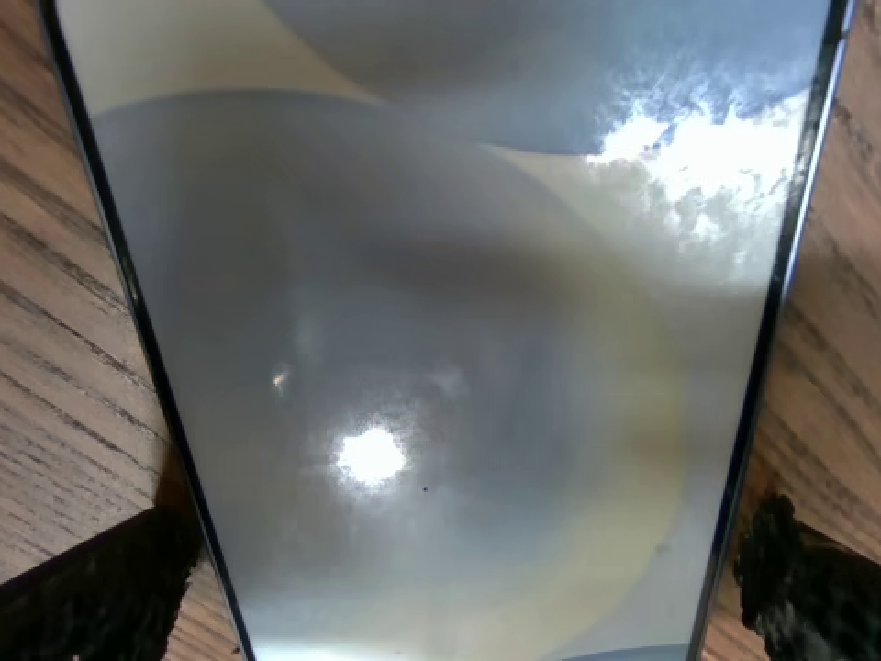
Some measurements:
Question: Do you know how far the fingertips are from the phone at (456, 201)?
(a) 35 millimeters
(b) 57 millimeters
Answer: (b)

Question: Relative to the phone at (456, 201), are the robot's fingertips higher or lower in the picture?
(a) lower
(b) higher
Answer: (a)

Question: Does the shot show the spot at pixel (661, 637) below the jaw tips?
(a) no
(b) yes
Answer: (b)

